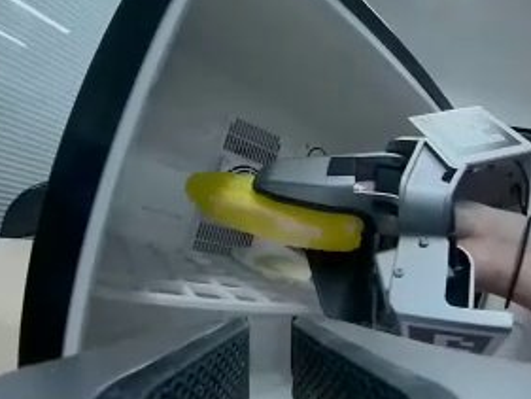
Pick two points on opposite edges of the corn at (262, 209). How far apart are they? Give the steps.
Real size ≈ 13.5 cm
Opposite edges: (188, 183), (357, 243)
Size in the image = √((357 − 188)² + (243 − 183)²) = 179 px
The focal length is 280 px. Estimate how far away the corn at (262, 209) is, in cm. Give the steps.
Depth = focal length × real size ÷ size in the image = 280 × 13.5 ÷ 179 = 21.1 cm
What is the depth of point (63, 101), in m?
0.912
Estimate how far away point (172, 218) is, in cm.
33.8
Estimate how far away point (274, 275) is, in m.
0.322
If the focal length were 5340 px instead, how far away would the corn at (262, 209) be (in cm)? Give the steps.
Depth = focal length × real size ÷ size in the image = 5340 × 13.5 ÷ 179 = 402.7 cm
